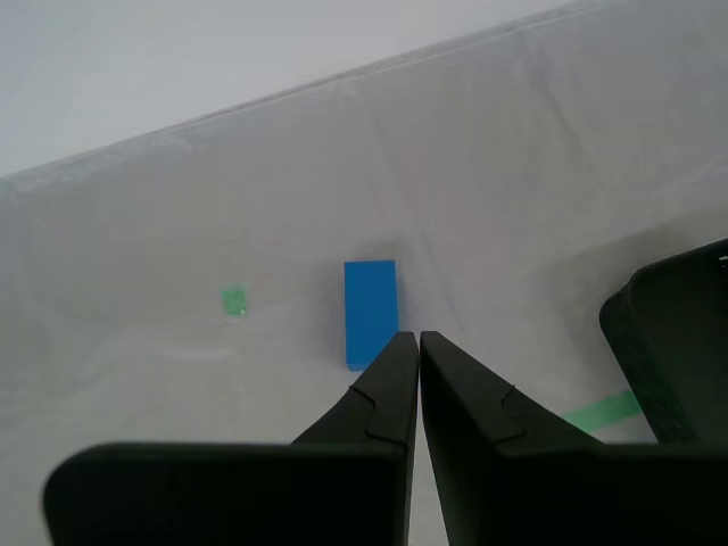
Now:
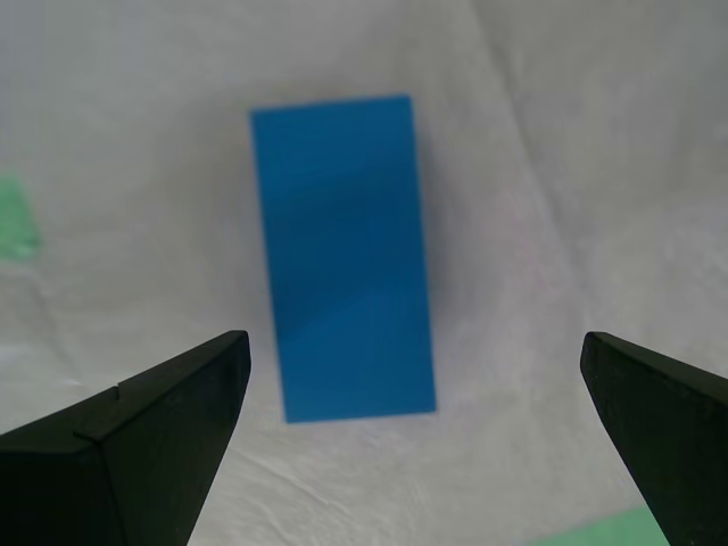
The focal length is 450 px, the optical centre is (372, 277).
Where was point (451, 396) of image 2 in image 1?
hidden
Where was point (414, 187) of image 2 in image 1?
[397, 284]
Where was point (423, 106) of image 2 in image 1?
[403, 265]
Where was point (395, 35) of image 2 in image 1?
[393, 241]
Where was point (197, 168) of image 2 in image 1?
[316, 283]
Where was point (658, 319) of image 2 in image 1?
[497, 348]
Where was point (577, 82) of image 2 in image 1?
[460, 259]
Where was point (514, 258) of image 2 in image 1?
[438, 322]
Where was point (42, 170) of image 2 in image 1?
[256, 281]
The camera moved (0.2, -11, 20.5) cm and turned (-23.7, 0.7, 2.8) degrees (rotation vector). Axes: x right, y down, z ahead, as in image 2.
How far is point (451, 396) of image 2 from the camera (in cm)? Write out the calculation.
Match in image 1: hidden, so can't triangulate
Depth ≈ 14.8 cm
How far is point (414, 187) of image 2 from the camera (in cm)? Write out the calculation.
Match in image 1: (397, 284)
Lens distortion: small
Corrected for the turn = (397, 284) rotated by (23.7, -0.7, -2.8) degrees = (389, 87)
Parallax in y = 87 - 187 = -100 px
Pixels from centre = 87 - 277 = -190 px
Depth = (focal length · move down - pixels from centre · move ahead) / parallax = (450 · (-11) - (-190) · 20.5) / (-100) = (-4950 - (-3895)) / (-100) = -1055 / (-100) = 10.6 cm
